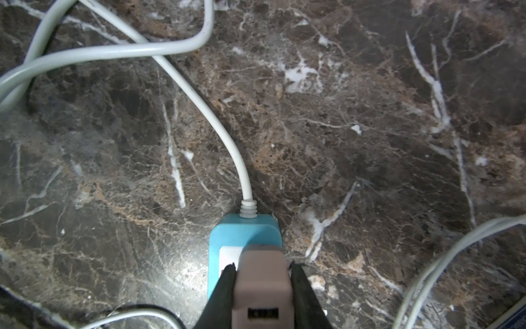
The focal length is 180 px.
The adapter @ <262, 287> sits 0.8 inches from the gripper's fingertips.
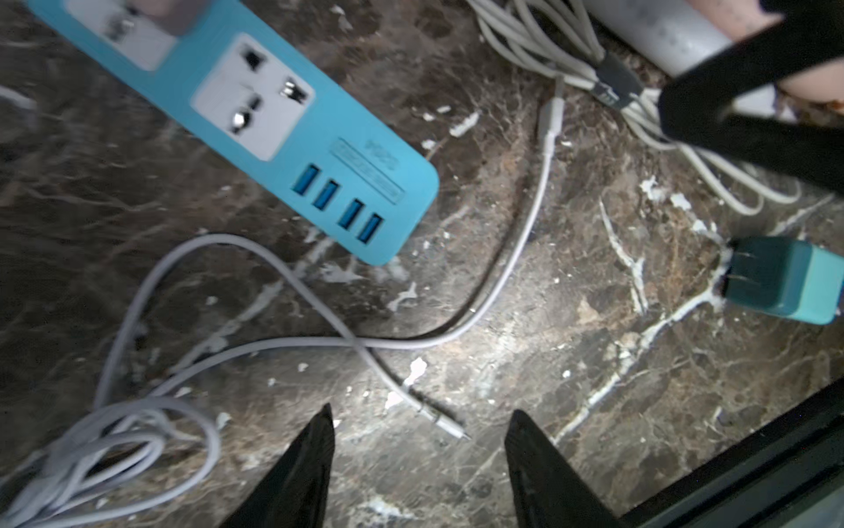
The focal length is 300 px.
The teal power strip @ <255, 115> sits 4.8 inches from the gripper's fingertips.
